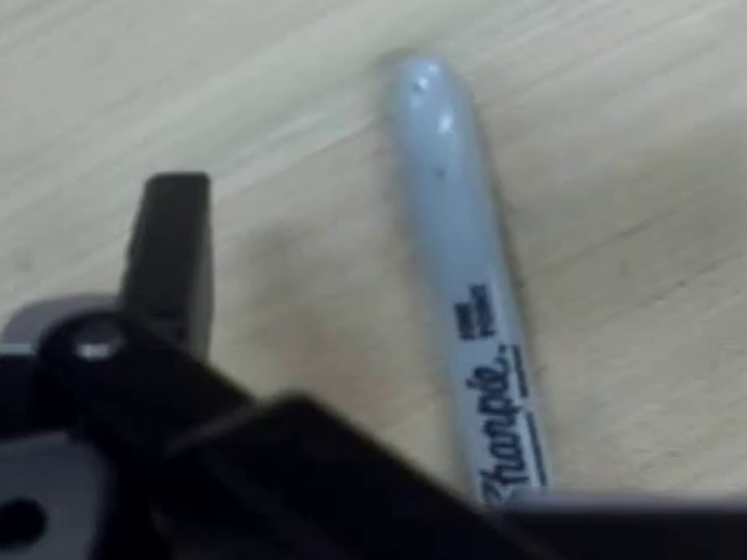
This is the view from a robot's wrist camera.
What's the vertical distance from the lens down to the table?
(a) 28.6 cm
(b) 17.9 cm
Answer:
b
